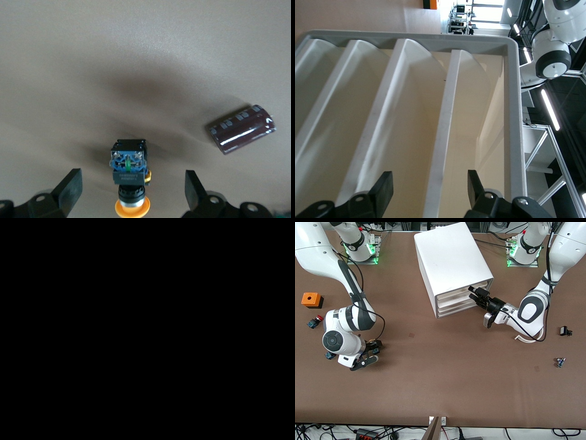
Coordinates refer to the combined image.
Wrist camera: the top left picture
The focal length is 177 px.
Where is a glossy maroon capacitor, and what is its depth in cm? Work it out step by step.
Position in the image: (243, 130)
Opposite edges: (214, 140), (268, 114)
Apparent size = sqrt((268 - 214)^2 + (140 - 114)^2) = 60 px
Real size ≈ 5.3 cm
Depth = focal length * real size / apparent size = 177 * 5.3 / 60 = 15.6 cm
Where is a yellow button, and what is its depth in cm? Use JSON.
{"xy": [131, 178], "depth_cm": 17.6}
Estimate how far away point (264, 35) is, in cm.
16.2
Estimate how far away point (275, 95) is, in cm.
17.4
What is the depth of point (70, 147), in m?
0.203
